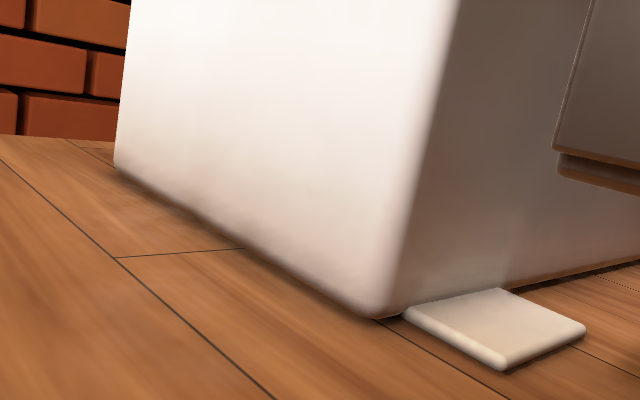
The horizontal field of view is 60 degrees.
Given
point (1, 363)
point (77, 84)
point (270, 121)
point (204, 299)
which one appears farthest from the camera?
point (77, 84)

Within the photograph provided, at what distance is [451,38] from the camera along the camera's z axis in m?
0.351

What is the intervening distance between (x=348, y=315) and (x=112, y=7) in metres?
3.704

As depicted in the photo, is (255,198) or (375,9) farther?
(255,198)

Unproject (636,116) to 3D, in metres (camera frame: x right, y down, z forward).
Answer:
(0.111, -0.029, 0.193)

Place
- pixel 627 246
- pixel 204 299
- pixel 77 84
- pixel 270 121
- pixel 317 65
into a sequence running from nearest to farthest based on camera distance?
pixel 204 299 → pixel 317 65 → pixel 270 121 → pixel 627 246 → pixel 77 84

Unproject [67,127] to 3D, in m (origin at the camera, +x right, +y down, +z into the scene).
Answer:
(-1.649, -0.473, 3.596)

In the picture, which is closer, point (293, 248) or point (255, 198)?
point (293, 248)

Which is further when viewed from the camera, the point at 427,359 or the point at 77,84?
the point at 77,84

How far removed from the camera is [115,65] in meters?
3.690

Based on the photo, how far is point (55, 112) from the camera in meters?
3.521

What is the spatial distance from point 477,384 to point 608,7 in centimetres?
22.8

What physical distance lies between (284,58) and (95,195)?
10.74 inches

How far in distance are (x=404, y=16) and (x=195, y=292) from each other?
23.5 cm

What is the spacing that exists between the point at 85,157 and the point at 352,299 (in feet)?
1.708

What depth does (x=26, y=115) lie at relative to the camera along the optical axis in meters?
3.454

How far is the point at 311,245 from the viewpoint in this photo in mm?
422

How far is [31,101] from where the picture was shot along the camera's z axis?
11.197 feet

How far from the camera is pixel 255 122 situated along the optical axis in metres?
0.473

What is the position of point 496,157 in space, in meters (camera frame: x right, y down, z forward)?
(0.138, -0.033, 0.429)

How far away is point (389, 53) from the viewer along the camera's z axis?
366 mm

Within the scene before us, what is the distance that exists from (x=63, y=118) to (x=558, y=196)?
3614 millimetres

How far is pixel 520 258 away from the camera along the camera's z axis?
509 mm
